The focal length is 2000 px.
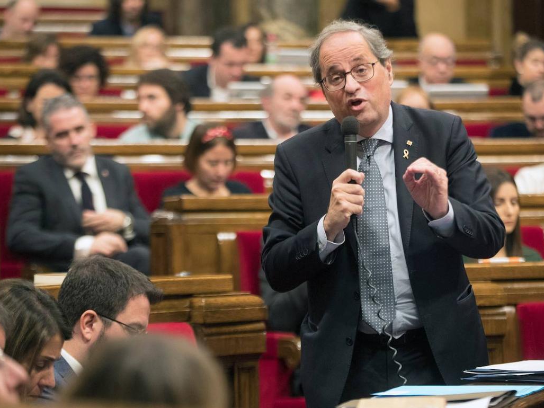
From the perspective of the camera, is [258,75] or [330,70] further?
[258,75]

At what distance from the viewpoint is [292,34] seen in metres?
18.6

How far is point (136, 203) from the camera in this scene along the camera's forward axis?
856 centimetres

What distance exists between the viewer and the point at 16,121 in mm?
10564

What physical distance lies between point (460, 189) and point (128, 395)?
101 inches

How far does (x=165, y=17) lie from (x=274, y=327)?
14.1 m

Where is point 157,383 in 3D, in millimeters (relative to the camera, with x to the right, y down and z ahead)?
(-108, 170, 1899)

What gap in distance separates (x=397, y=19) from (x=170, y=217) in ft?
29.8

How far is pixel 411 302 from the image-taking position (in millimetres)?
4257

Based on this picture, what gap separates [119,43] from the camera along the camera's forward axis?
620 inches

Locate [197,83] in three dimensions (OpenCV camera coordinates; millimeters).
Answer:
(-482, -779, 13009)

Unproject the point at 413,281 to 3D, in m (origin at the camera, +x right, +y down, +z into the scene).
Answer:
(0.30, 0.16, 4.22)

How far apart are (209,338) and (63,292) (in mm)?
873

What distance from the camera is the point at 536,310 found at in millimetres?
5612

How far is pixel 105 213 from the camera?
7.99 metres

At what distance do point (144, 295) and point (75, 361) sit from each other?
0.20 metres

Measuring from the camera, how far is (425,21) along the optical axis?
787 inches

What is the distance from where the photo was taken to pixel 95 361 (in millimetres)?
1986

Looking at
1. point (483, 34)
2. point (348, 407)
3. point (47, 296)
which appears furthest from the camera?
point (483, 34)

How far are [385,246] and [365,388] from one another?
0.30 metres

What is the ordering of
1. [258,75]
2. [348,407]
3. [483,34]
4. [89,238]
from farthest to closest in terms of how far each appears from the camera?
[483,34] > [258,75] > [89,238] > [348,407]

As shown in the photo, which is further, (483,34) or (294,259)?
(483,34)

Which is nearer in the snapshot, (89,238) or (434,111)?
(434,111)
